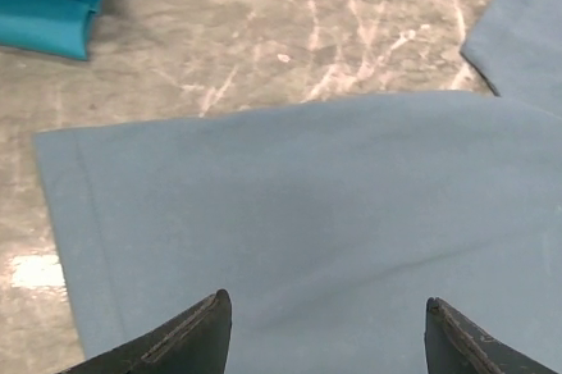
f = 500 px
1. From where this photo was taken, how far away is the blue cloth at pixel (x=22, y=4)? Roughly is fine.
11 inches.
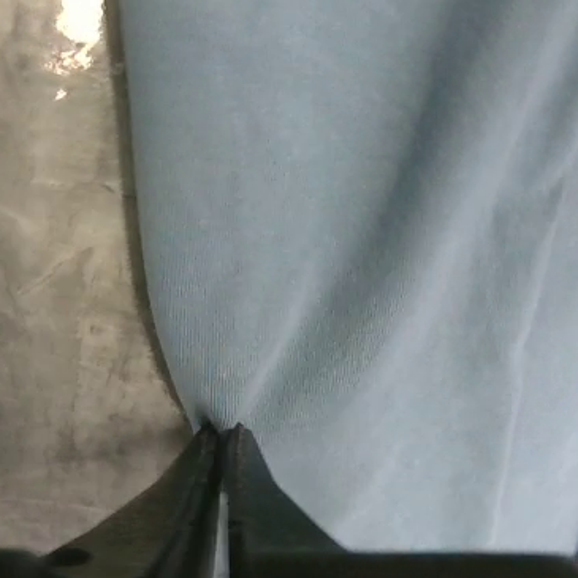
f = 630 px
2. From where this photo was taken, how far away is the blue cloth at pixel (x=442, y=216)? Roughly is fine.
6 inches.
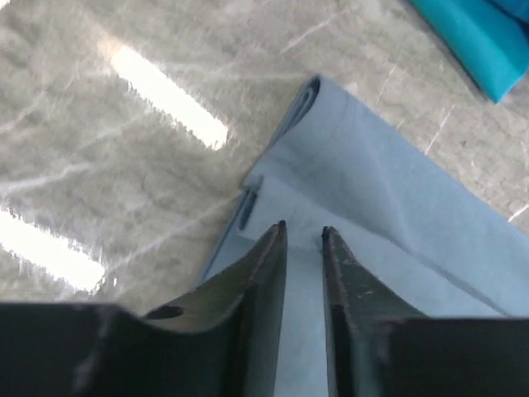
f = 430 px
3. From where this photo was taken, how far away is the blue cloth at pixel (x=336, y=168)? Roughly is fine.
8 inches.
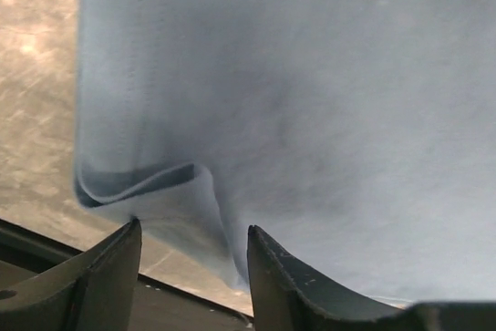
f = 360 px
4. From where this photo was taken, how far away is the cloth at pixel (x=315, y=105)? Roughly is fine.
5 inches.
